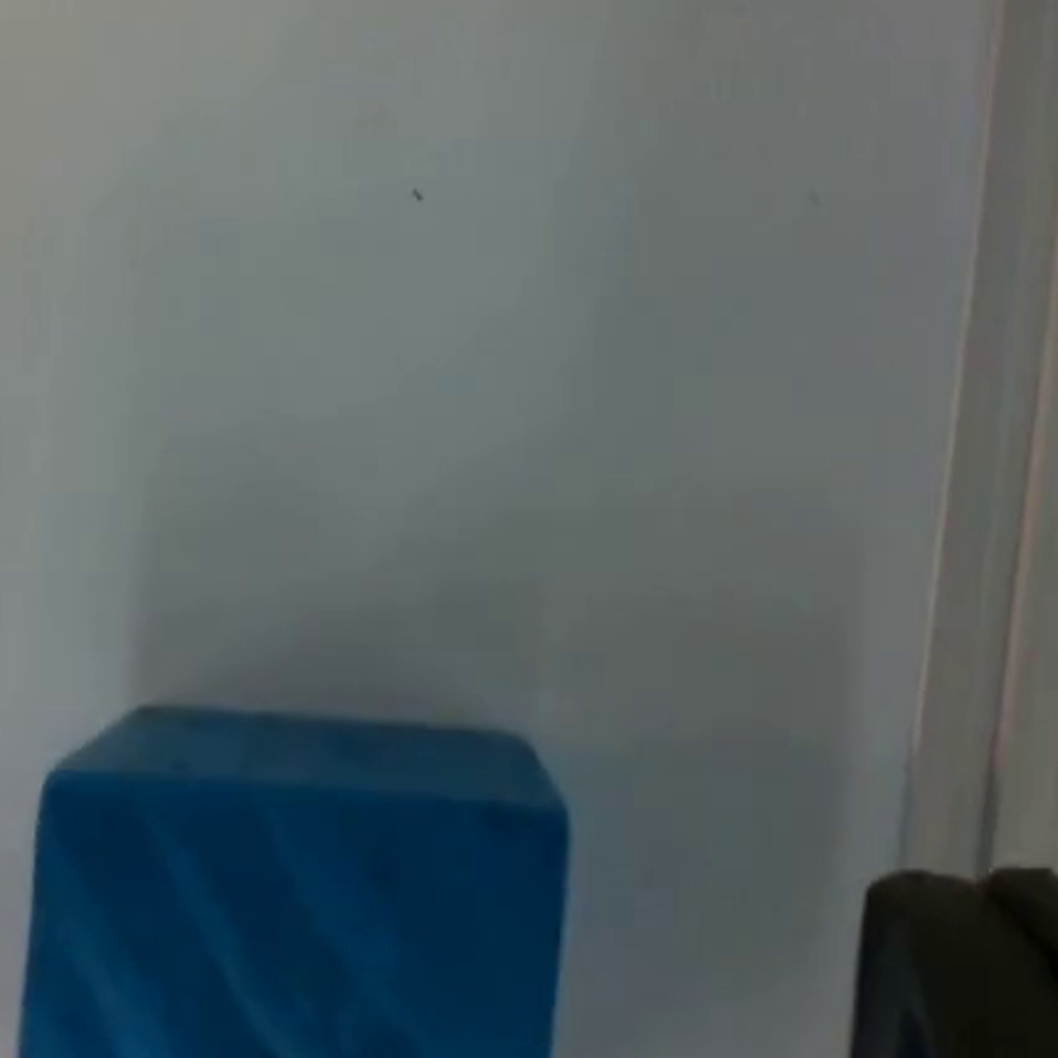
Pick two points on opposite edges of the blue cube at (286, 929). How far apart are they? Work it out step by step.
True size ≈ 4.9 cm
Opposite edges: (33, 910), (559, 950)
Apparent size = √((559 - 33)² + (950 - 910)²) = 528 px
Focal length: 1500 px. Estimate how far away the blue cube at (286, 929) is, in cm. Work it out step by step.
Distance = focal length × true size / apparent size = 1500 × 4.9 / 528 = 13.9 cm
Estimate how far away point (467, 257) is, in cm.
18.9
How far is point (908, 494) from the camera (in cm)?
18.8
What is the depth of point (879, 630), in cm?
18.9
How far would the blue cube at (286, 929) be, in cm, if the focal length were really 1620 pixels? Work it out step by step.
Distance = focal length × true size / apparent size = 1620 × 4.9 / 528 = 15.0 cm
